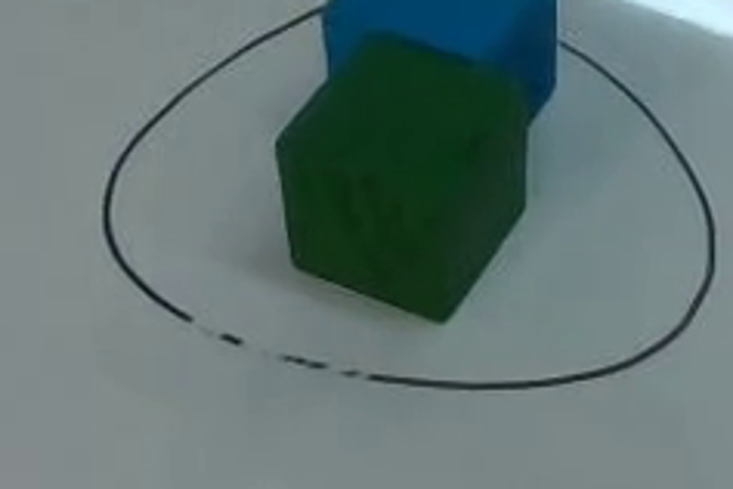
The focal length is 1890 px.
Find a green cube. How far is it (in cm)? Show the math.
Position in the image: (406, 153)
Endpoints: (357, 289), (444, 57)
Size in pixels = √((444 − 357)² + (289 − 57)²) = 248 px
Physical size ≈ 6.6 cm
Depth = focal length × physical size / size in pixels = 1890 × 6.6 / 248 = 50.3 cm
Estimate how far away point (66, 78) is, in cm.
58.5
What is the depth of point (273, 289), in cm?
52.1
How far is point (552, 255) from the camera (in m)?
0.524
